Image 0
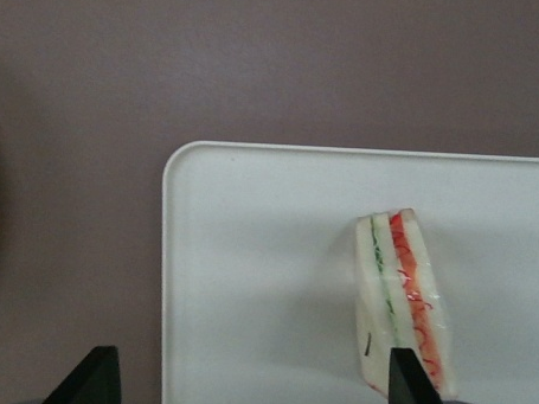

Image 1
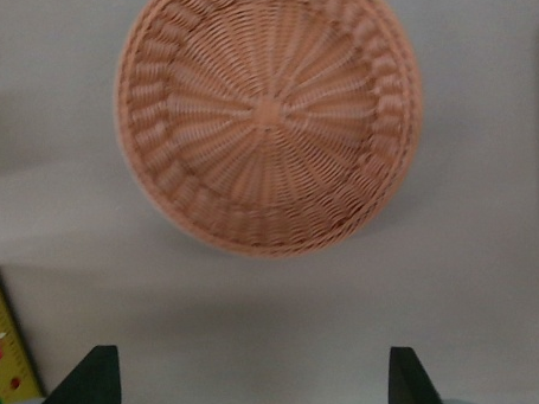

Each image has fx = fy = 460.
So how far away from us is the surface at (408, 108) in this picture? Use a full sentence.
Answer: The photo places the surface at (408, 108) at a depth of 16.7 in.
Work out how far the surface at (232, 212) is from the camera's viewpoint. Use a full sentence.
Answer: The range from the camera to the surface at (232, 212) is 20.1 in.
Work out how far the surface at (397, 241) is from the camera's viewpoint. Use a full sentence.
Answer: The surface at (397, 241) sits 20.8 in from the camera.
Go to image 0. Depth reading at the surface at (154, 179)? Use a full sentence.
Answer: The camera is separated from the surface at (154, 179) by 15.2 in.
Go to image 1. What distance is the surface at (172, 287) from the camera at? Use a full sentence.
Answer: The surface at (172, 287) is at a depth of 22.5 in.
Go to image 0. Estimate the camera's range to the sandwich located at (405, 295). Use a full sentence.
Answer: The distance from the camera to the sandwich located at (405, 295) is 12.5 in.
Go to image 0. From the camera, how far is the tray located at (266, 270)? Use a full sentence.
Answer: The tray located at (266, 270) has a depth from the camera of 15.3 in.
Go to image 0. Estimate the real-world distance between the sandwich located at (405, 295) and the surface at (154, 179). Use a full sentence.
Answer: The actual distance between the sandwich located at (405, 295) and the surface at (154, 179) is close to 8.7 in.
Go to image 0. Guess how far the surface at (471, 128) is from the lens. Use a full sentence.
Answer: From where the picture was taken, the surface at (471, 128) is about 14.2 in away.
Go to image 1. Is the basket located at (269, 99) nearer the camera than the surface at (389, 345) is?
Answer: Yes
